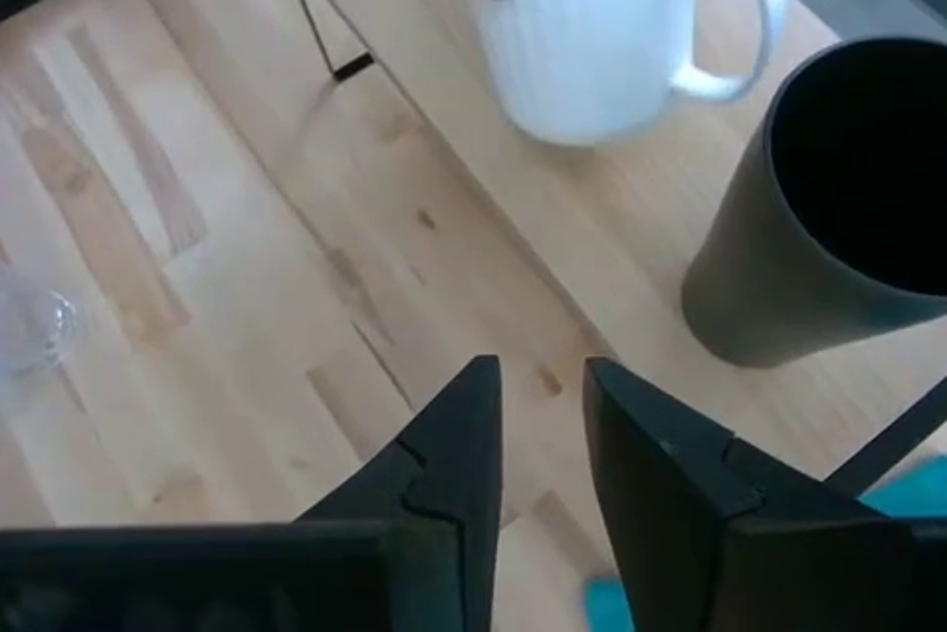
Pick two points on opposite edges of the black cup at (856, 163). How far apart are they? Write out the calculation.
Physical size ≈ 7.6 cm
Edges: (823, 51), (904, 325)
Size in pixels = √((904 - 823)² + (325 - 51)²) = 286 px
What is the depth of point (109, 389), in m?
0.432
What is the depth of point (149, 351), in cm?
44.0
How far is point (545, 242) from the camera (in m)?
0.298
